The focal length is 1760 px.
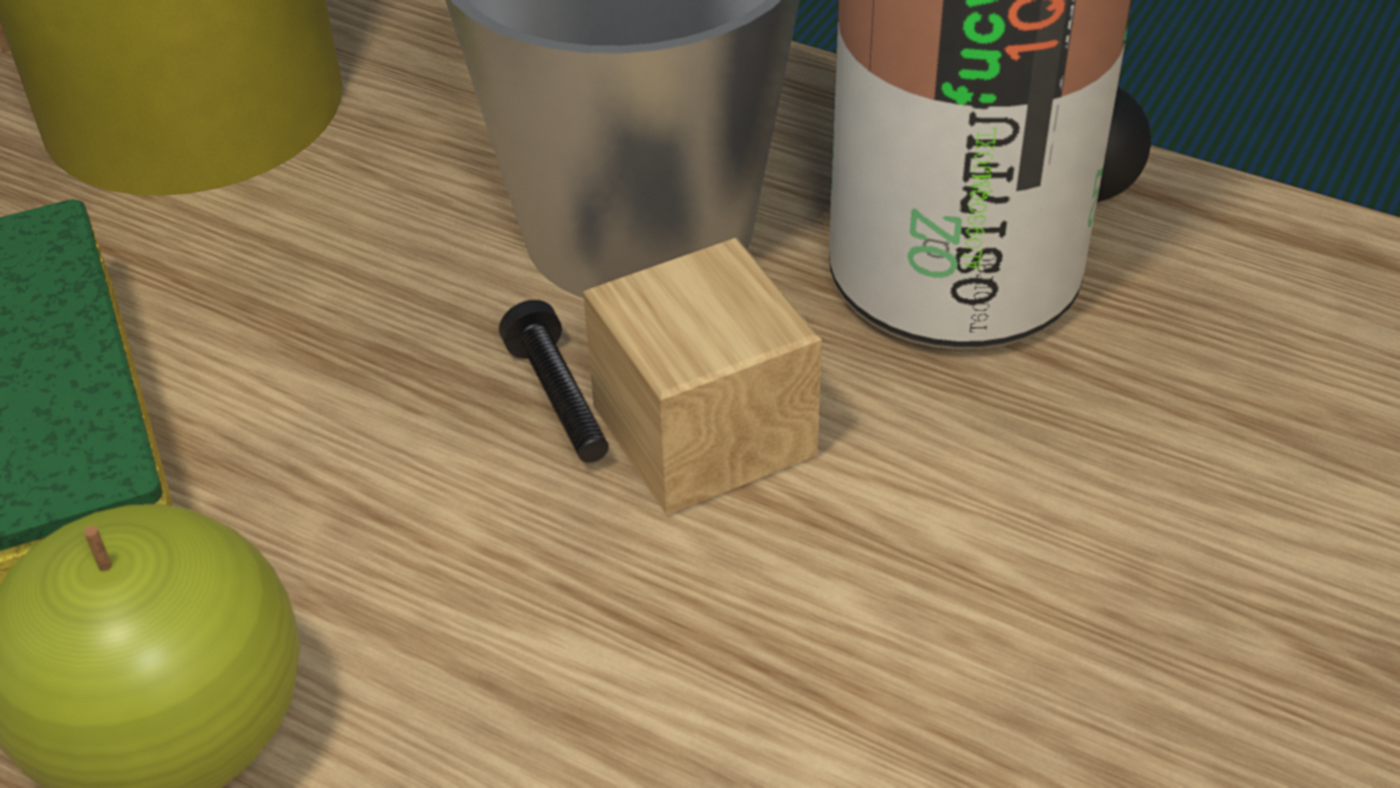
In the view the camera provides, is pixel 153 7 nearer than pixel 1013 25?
No

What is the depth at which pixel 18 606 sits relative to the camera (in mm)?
326

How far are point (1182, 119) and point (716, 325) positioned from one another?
1.694 meters

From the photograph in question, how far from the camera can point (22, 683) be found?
0.320 meters

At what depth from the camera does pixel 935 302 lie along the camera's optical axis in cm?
42.8

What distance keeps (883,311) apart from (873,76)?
0.220 feet

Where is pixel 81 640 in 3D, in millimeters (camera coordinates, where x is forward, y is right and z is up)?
(319, -112, -45)

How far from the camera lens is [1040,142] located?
1.296ft

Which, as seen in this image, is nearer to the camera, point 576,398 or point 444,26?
point 576,398

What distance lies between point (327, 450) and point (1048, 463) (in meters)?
0.172

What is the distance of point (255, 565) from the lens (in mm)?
343

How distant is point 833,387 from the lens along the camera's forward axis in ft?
1.428

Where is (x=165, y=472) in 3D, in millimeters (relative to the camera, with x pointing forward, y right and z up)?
(420, -128, -19)

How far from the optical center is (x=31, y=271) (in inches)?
16.65

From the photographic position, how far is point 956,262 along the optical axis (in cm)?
41.8

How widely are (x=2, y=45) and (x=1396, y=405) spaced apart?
41.8 cm

